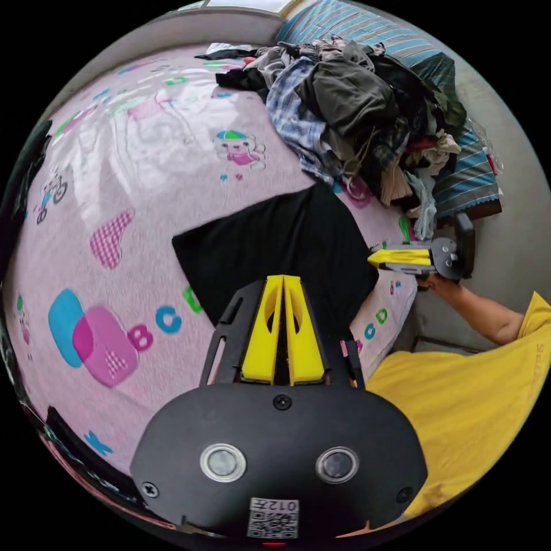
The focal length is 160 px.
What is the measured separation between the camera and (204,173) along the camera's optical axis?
0.311 metres

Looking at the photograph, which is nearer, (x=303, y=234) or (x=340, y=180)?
(x=303, y=234)

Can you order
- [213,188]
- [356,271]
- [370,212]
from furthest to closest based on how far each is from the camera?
1. [370,212]
2. [356,271]
3. [213,188]

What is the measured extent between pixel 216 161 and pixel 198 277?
296mm

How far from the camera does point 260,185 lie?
1.200 ft

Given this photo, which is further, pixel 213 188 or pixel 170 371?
pixel 213 188

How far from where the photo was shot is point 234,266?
295 mm

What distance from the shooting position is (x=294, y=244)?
34.7 cm

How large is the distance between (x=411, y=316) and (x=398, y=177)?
2807mm

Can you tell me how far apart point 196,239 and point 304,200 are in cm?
27.4

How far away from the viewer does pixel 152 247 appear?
25.6cm

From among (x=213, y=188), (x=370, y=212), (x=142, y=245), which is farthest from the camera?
(x=370, y=212)

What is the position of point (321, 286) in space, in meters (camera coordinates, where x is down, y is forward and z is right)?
(0.015, 0.372, 0.102)

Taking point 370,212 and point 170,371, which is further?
point 370,212

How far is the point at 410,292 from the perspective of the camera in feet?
2.053

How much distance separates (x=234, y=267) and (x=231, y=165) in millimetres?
272

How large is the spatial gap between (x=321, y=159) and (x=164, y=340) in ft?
2.045

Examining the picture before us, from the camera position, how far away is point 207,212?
309mm

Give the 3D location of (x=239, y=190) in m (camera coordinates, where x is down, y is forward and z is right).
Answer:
(-0.208, 0.340, -0.090)

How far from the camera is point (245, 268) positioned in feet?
0.998

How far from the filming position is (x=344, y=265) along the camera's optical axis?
40.1 cm

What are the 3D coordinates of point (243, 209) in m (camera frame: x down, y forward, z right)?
(-0.146, 0.314, -0.070)

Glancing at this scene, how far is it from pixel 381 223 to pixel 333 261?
1.344 feet
